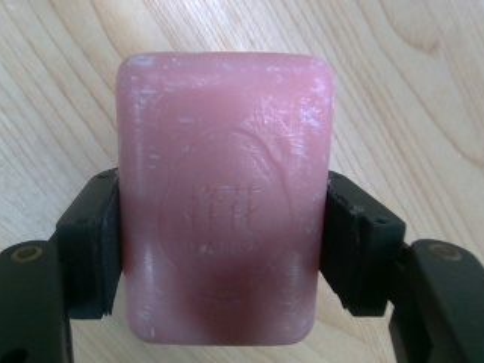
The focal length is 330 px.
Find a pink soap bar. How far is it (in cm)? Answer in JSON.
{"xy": [226, 112], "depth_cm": 7.2}
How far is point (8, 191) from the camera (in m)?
0.143
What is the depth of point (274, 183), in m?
0.076
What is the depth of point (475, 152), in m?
0.149
